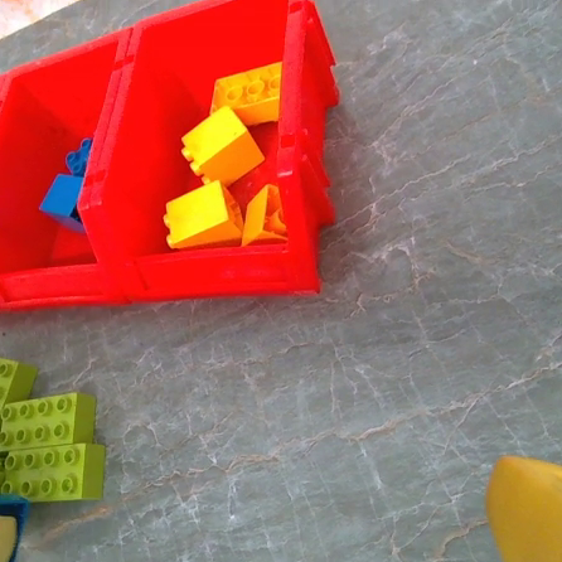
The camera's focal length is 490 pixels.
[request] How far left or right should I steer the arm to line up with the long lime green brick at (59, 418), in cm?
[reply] 11.4 to the left
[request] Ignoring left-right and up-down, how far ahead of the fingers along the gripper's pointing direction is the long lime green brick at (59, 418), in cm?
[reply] 17.5
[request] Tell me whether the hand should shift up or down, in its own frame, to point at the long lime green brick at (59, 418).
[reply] down
